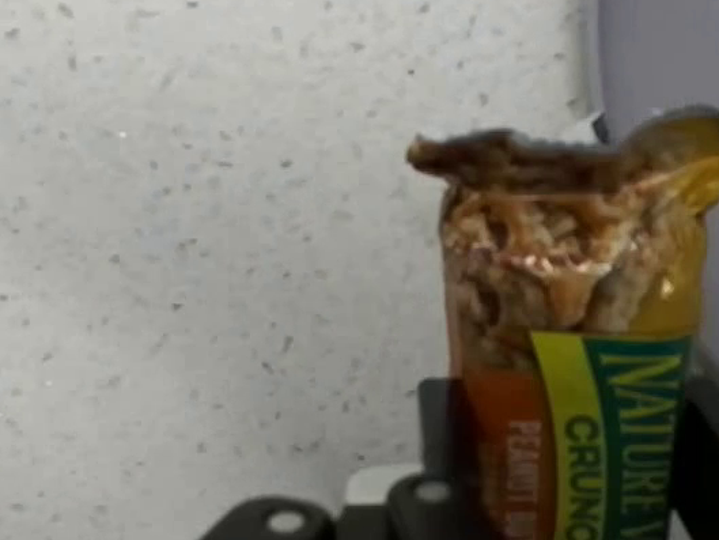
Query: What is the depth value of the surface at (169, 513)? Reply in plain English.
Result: Approximately 27.8 cm.
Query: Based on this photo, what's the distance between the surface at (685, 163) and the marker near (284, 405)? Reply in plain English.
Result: I can't find the marker in this picture.
